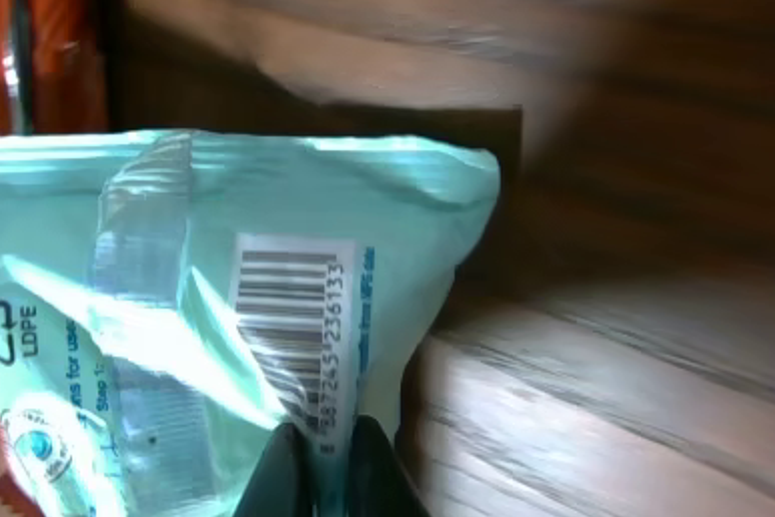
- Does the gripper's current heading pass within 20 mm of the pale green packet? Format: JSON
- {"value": false}
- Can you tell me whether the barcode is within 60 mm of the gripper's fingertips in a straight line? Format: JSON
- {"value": true}
